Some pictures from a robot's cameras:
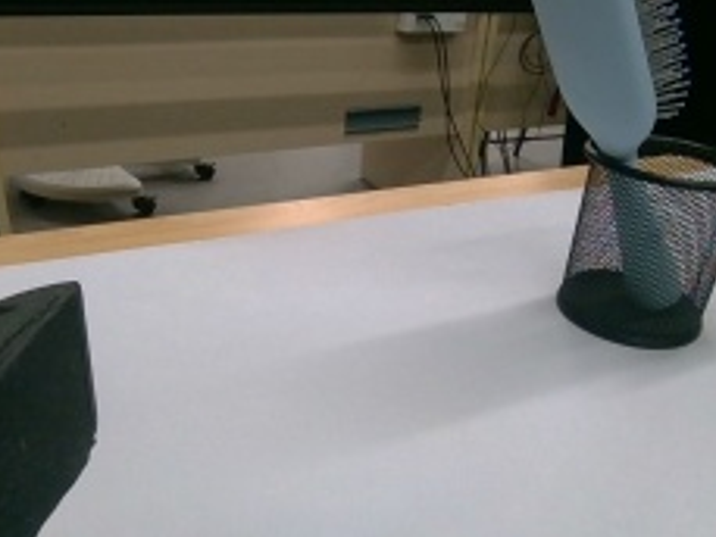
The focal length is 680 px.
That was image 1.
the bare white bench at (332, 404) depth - 31.7 cm
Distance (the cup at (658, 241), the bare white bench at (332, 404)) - 18.8 cm
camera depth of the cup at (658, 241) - 35.5 cm
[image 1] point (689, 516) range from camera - 27.0 cm
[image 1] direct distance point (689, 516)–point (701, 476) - 2.8 cm
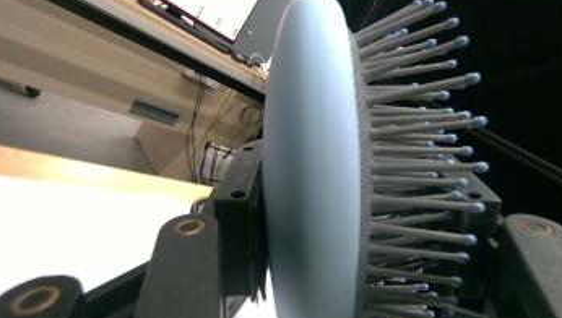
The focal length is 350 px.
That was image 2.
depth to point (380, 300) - 8.0 cm
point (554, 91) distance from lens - 106.0 cm
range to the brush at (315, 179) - 6.7 cm
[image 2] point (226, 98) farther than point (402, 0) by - 28.1 cm
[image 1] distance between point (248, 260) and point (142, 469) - 19.2 cm
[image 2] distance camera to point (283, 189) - 7.1 cm
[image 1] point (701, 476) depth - 29.0 cm
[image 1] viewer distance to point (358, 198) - 61.1 cm
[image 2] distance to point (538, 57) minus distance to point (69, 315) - 104.0 cm
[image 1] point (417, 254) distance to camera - 46.8 cm
